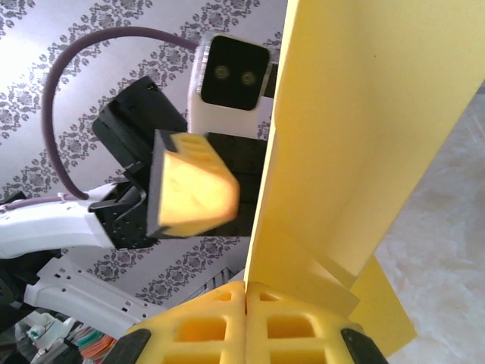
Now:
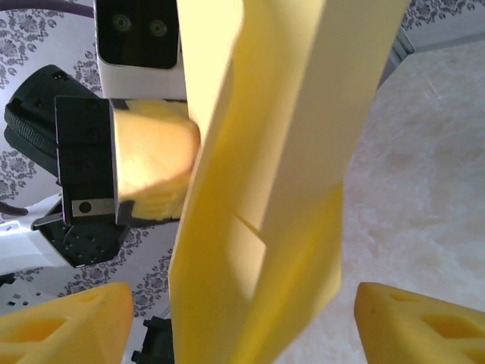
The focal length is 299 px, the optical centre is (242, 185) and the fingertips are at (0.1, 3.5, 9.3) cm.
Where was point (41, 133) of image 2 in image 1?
[129, 133]
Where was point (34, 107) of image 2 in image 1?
[127, 110]
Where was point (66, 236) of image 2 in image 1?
[116, 220]
